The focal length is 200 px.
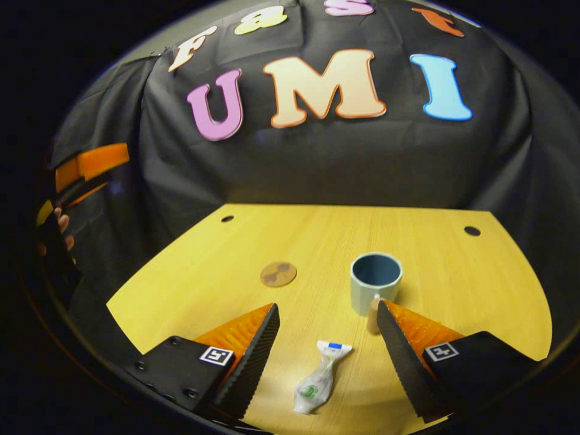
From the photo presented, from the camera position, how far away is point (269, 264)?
0.513m

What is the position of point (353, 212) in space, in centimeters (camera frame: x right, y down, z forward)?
(22.6, -1.9, 66.9)

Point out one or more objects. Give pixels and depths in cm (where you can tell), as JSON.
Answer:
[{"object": "round brown coaster", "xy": [278, 273], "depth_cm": 47.4}, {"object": "yellow wooden desktop", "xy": [454, 284], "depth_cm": 29.7}, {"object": "crumpled white toothpaste tube", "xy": [319, 377]}, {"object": "pale blue-green ceramic cup", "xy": [376, 283]}]

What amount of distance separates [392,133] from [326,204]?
399 mm

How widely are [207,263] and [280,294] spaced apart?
28.4 cm

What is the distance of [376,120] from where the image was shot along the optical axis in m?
0.513

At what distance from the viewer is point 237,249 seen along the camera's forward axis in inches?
23.69

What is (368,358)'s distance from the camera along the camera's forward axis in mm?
229

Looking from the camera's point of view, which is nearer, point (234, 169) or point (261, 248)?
point (261, 248)

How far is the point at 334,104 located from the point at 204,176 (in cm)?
67.3

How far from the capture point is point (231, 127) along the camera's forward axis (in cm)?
66.8

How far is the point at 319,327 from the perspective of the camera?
318mm

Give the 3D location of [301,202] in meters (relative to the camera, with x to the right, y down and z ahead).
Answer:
(0.044, -0.071, 0.782)

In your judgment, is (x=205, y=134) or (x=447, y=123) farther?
(x=205, y=134)

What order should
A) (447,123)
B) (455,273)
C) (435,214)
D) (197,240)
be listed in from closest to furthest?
(455,273)
(447,123)
(435,214)
(197,240)

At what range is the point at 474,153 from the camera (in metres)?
0.411

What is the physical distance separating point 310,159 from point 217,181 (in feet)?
1.507

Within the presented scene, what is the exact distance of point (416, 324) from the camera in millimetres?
86
